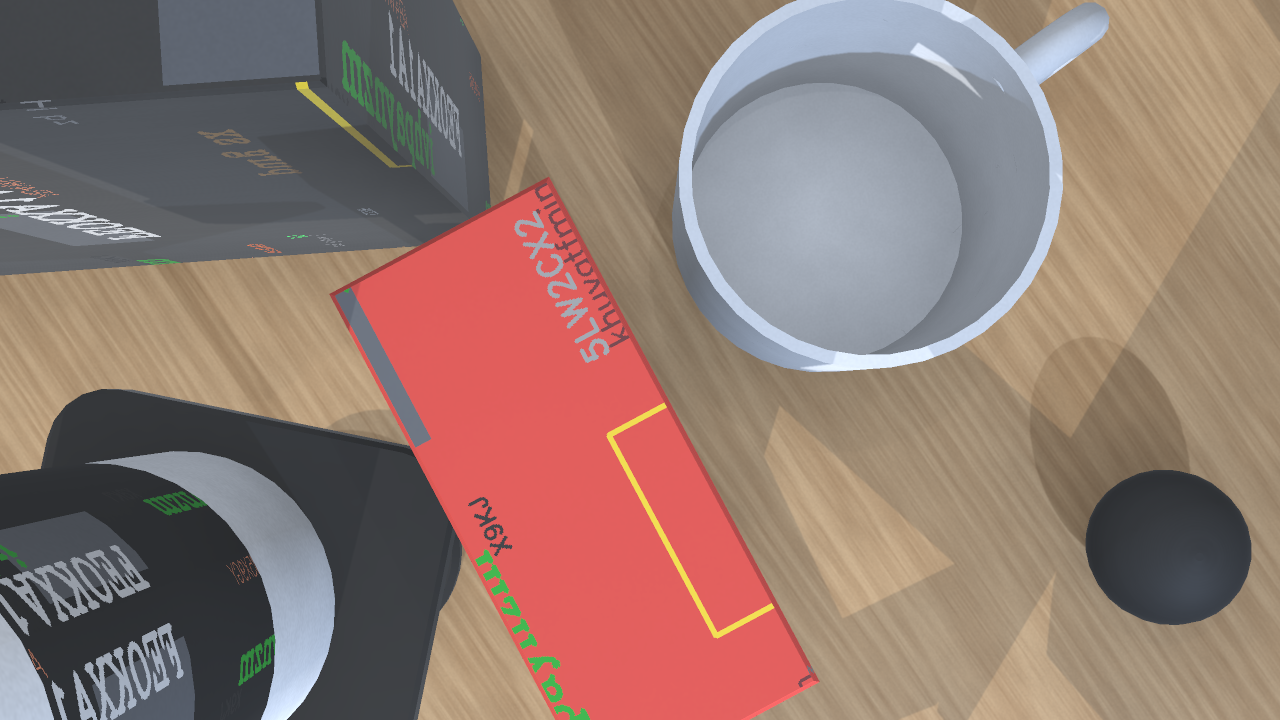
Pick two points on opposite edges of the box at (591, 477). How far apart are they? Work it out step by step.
Real size ≈ 3.8 cm
Edges: (464, 546), (684, 429)
Size in the image = √((684 − 464)² + (546 − 429)²) = 249 px
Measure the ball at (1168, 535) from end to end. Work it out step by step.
Real size ≈ 4.1 cm
Edges: (1168, 470), (1168, 624)
Size in the image = 624 − 470 = 154 px
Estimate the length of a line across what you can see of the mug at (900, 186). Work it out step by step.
Real size ≈ 8.9 cm
Edges: (676, 182), (1062, 189)
Size in the image = √((1062 − 676)² + (189 − 182)²) = 386 px
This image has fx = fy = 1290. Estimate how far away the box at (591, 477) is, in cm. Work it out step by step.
Depth = focal length × real size ÷ size in the image = 1290 × 3.8 ÷ 249 = 19.7 cm
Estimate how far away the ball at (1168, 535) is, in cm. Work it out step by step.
Depth = focal length × real size ÷ size in the image = 1290 × 4.1 ÷ 154 = 34.3 cm
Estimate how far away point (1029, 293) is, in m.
0.38
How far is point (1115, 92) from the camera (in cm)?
38.4
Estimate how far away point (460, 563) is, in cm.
38.0
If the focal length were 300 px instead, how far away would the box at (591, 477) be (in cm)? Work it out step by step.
Depth = focal length × real size ÷ size in the image = 300 × 3.8 ÷ 249 = 4.6 cm
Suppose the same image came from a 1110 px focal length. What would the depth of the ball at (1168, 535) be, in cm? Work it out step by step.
Depth = focal length × real size ÷ size in the image = 1110 × 4.1 ÷ 154 = 29.6 cm
